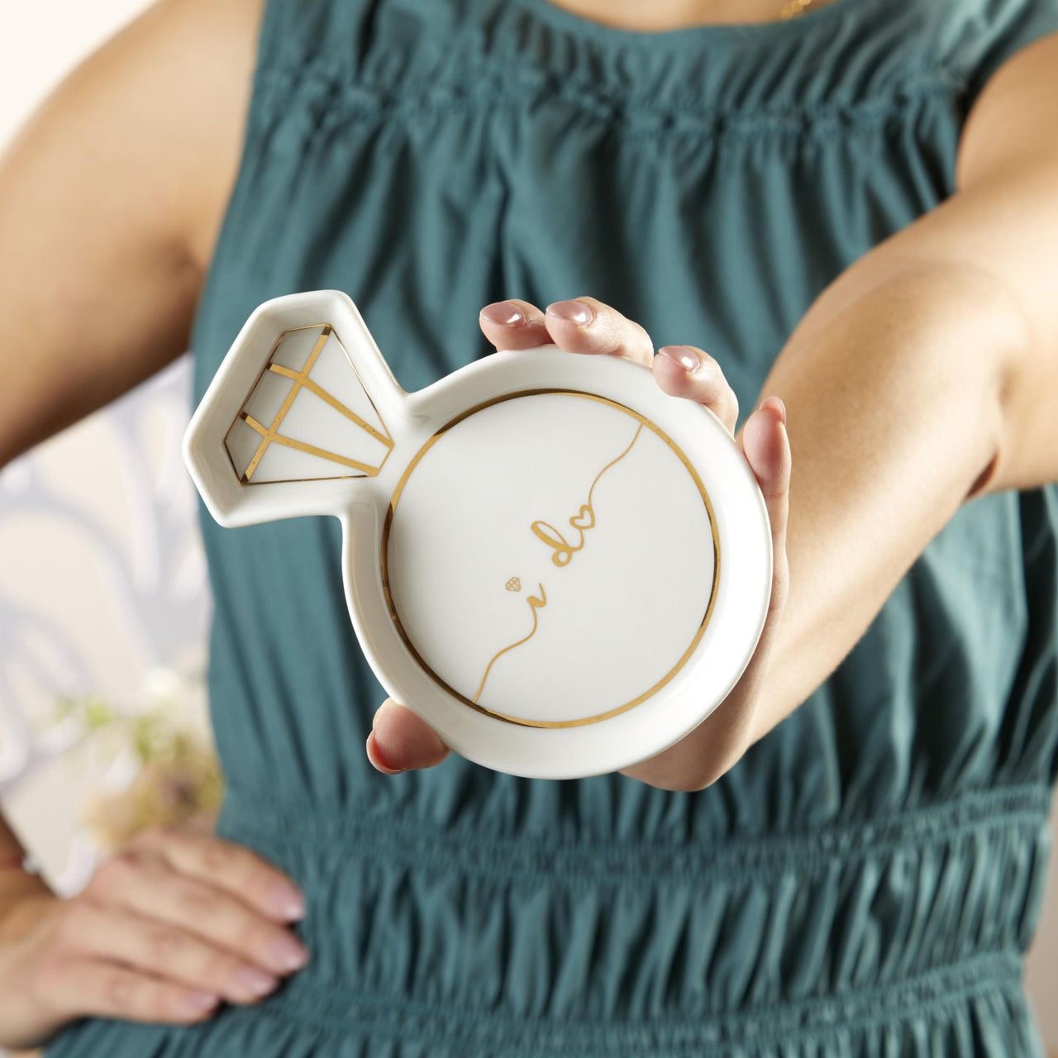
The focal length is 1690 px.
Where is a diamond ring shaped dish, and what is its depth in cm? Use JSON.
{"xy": [502, 532], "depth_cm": 39.2}
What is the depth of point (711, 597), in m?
0.391
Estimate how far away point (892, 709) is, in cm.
57.2
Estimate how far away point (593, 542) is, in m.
0.390
